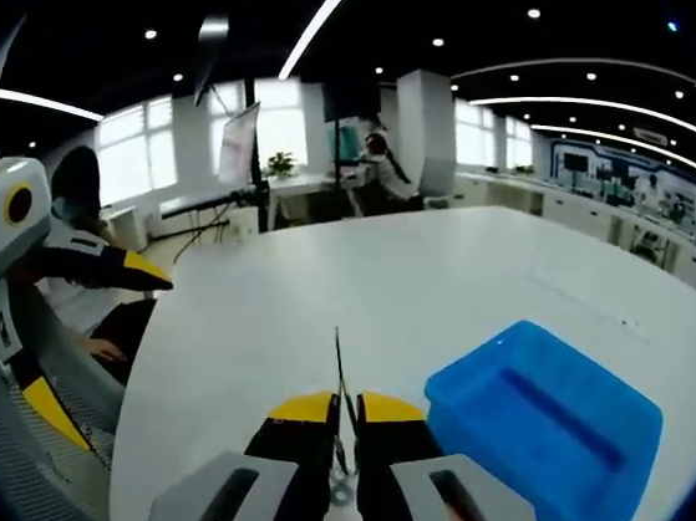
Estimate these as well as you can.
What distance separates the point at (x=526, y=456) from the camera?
approximately 10.9 centimeters

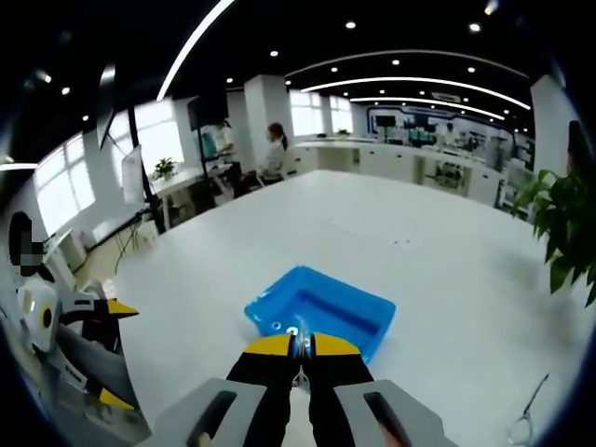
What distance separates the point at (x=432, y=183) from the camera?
approximately 327.3 centimeters

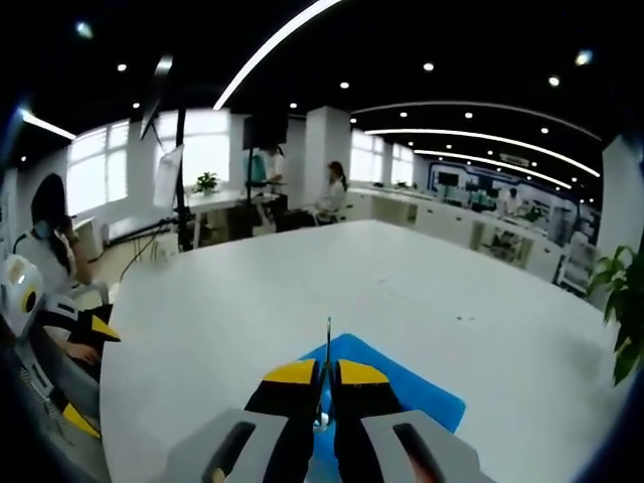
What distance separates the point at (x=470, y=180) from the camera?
approximately 421.7 centimeters

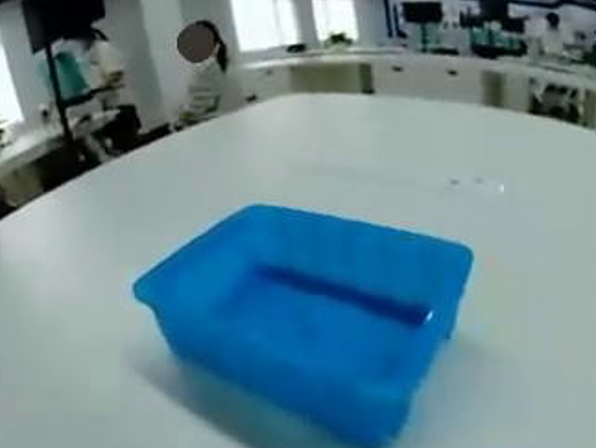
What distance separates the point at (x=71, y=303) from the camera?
approximately 29.8 centimeters

